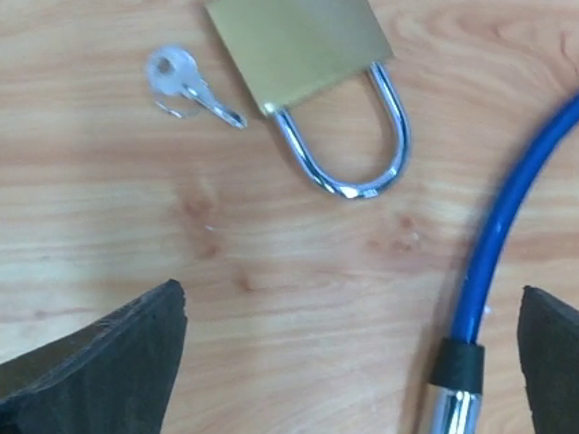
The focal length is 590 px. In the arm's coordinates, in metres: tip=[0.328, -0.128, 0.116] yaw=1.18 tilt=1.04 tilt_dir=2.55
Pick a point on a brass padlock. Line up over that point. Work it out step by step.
Brass padlock: at (299, 30)
Going straight down, the gripper lands at: (271, 298)
Error right in the picture ≈ 0.004 m
Error up in the picture ≈ 0.110 m
Picture right, in the arm's axes = (cos(yaw), sin(yaw)) = (cos(1.18), sin(1.18)) = (0.381, 0.925)
Picture up, in the arm's axes = (-sin(yaw), cos(yaw)) = (-0.925, 0.381)
Move = error right × picture right + error up × picture up = 0.004 × (0.381, 0.925) + 0.110 × (-0.925, 0.381) = (-0.100, 0.046) m
Goal = tip + move = (0.328, -0.128) + (-0.100, 0.046) = (0.228, -0.082) m
Length of the move = √((-0.100)² + 0.046²) = 0.110 m
Lined up already (within 0.02 m)? 0.110 ≥ 0.02, so no
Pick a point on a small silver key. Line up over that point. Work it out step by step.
Small silver key: at (174, 75)
Going straight down, the gripper lands at: (271, 298)
Error right in the picture ≈ -0.044 m
Error up in the picture ≈ 0.089 m
Picture right, in the arm's axes = (cos(yaw), sin(yaw)) = (cos(1.18), sin(1.18)) = (0.381, 0.925)
Picture up, in the arm's axes = (-sin(yaw), cos(yaw)) = (-0.925, 0.381)
Move = error right × picture right + error up × picture up = -0.044 × (0.381, 0.925) + 0.089 × (-0.925, 0.381) = (-0.099, -0.007) m
Goal = tip + move = (0.328, -0.128) + (-0.099, -0.007) = (0.229, -0.135) m
Length of the move = √((-0.099)² + (-0.007)²) = 0.099 m
Lined up already (within 0.02 m)? 0.099 ≥ 0.02, so no
